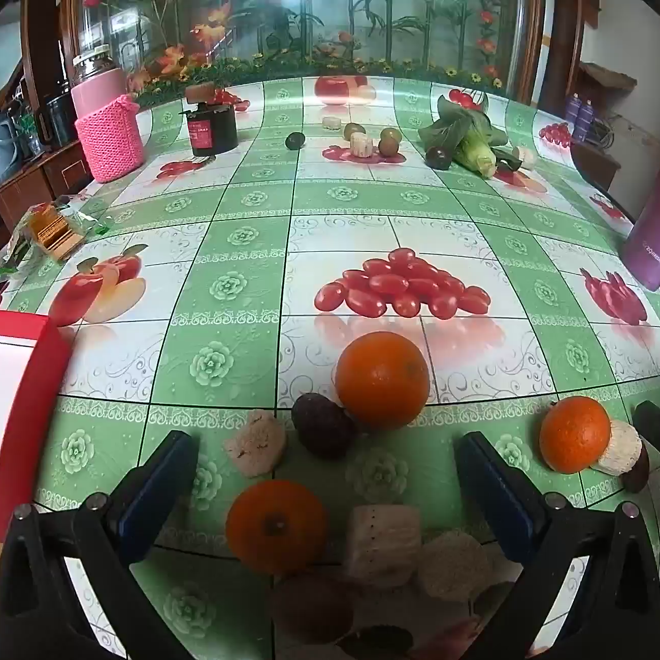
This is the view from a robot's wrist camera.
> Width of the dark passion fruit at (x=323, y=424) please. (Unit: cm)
2.5 centimeters.
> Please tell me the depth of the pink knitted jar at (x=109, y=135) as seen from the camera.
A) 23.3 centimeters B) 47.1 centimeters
A
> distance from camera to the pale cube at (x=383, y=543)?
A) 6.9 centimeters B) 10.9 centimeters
A
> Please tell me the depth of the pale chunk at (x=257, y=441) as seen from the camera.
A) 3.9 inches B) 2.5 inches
A
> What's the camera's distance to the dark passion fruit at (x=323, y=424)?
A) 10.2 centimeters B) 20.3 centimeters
A
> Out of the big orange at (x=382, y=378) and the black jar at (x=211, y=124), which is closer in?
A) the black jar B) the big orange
B
